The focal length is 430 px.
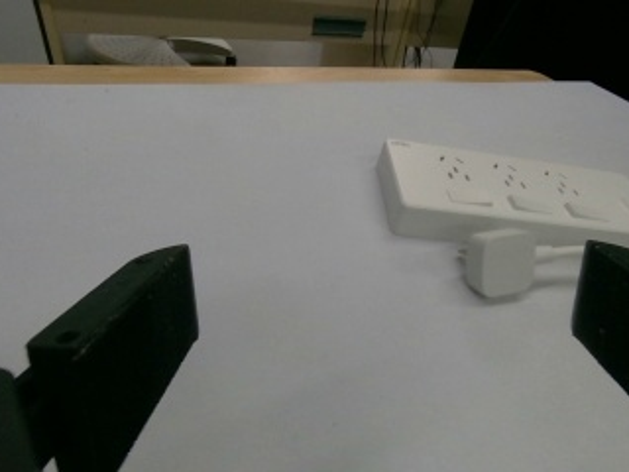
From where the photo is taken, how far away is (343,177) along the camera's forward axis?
0.32 metres

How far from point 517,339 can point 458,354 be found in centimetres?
4.0

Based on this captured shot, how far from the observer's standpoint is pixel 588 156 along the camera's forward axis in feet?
1.38

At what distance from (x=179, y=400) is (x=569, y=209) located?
26.9 centimetres

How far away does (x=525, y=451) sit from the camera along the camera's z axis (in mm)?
174

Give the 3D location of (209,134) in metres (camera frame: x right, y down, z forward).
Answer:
(-0.081, -0.079, 0.338)

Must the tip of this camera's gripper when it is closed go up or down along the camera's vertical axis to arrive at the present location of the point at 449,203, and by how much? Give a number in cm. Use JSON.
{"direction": "up", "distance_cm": 2.8}

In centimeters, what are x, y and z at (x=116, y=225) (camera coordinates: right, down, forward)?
(-11.0, -0.6, 24.6)

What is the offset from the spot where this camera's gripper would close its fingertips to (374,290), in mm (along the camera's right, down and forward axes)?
(17, 22, 122)

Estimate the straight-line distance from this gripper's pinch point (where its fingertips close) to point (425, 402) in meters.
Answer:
0.10

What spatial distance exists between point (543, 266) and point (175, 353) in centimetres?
25.7

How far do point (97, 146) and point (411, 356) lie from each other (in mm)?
251

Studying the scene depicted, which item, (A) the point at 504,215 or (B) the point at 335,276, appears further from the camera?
(A) the point at 504,215

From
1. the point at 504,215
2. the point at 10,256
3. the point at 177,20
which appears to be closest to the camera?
the point at 10,256

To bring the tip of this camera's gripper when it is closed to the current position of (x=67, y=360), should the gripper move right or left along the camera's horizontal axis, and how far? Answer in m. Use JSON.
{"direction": "left", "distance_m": 0.051}

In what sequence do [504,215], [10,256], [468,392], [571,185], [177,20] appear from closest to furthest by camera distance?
1. [468,392]
2. [10,256]
3. [504,215]
4. [571,185]
5. [177,20]

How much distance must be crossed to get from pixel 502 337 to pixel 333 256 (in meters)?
0.10

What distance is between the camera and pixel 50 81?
0.41 metres

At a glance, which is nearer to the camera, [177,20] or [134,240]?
[134,240]

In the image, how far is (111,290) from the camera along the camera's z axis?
77 millimetres

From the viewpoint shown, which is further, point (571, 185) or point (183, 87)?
point (183, 87)

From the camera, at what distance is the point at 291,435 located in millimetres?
167

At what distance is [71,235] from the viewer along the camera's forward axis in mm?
235

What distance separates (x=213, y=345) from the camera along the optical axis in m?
0.19

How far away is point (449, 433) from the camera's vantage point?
0.18m

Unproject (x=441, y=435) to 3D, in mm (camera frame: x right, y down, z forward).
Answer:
(53, 83, 175)

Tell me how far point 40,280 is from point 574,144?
484 mm
